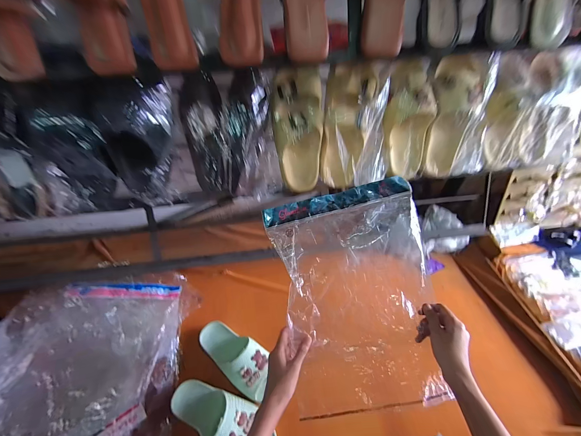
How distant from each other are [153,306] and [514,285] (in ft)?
3.46

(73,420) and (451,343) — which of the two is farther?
(73,420)

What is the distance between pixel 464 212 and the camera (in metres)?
0.88

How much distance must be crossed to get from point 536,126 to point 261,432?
2.455 feet

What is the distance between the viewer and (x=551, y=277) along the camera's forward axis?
0.74m

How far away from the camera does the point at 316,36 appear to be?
362mm

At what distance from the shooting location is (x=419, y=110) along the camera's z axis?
18.07 inches

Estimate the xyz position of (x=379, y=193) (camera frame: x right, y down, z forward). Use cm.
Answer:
(16.2, -4.5, 44.7)

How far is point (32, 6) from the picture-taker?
1.028ft

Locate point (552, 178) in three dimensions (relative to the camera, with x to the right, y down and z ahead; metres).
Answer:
(0.763, -0.115, 0.718)

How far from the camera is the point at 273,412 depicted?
0.36 m

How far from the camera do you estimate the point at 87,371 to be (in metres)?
0.56

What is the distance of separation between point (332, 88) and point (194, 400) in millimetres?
709

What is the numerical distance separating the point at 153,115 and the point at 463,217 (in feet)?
3.27

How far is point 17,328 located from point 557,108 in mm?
1290

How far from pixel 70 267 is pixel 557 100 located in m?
1.40

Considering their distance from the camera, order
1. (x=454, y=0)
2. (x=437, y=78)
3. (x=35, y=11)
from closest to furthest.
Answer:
(x=35, y=11) < (x=454, y=0) < (x=437, y=78)

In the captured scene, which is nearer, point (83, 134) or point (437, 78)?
point (83, 134)

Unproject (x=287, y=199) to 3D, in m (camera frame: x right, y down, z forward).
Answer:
(-0.011, -0.075, 0.997)

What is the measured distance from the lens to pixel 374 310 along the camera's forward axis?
0.44 m

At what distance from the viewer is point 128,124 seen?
0.41m

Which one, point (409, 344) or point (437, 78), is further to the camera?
point (437, 78)

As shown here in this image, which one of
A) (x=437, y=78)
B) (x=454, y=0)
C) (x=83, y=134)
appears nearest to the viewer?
(x=454, y=0)
